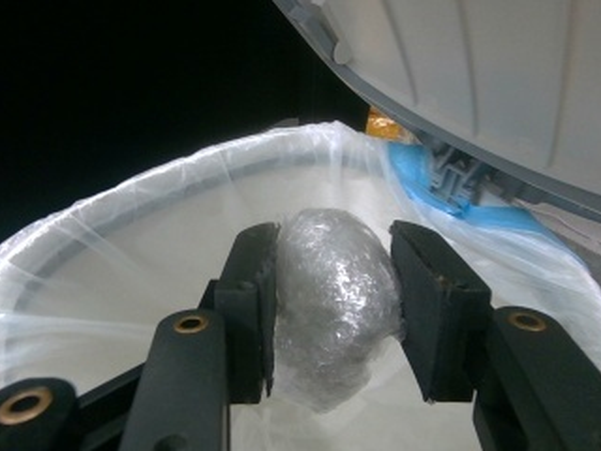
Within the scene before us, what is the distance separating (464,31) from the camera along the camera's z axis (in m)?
0.136

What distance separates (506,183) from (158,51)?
0.345m

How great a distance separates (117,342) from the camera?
0.613ft

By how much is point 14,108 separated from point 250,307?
389 millimetres

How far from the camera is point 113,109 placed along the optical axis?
1.323ft

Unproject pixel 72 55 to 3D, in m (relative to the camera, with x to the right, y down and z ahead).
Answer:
(-0.201, -0.150, 0.354)

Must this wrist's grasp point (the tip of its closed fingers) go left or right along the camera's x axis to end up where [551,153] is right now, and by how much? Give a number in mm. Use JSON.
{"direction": "right", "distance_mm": 85}

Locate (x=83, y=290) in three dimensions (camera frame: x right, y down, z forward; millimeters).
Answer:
(-97, 29, 180)

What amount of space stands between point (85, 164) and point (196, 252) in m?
0.264

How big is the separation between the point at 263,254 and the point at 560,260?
0.435 ft

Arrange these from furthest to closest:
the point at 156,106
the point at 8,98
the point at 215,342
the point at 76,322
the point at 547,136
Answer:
1. the point at 156,106
2. the point at 8,98
3. the point at 76,322
4. the point at 547,136
5. the point at 215,342

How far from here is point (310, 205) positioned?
251 millimetres

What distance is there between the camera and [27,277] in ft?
0.516

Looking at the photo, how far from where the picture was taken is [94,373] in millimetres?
168

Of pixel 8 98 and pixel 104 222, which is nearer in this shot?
pixel 104 222

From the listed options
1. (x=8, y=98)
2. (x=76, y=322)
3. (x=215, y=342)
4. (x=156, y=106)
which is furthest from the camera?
(x=156, y=106)

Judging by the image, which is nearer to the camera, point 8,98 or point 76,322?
point 76,322

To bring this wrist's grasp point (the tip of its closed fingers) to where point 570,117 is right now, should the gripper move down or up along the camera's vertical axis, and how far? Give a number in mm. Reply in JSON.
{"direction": "up", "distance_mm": 41}

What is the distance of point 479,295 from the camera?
0.073 metres

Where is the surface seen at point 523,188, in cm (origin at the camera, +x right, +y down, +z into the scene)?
(10.3, -1.7, 18.9)

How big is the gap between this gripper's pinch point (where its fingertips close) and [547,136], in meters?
0.094

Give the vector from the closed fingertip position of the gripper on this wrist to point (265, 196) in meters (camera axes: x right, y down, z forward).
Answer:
(-0.028, -0.023, 0.127)

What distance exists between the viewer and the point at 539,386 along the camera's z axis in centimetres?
5.5

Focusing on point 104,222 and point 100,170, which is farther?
point 100,170

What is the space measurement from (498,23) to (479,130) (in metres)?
0.057

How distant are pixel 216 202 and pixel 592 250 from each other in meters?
1.571

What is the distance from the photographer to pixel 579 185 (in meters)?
0.151
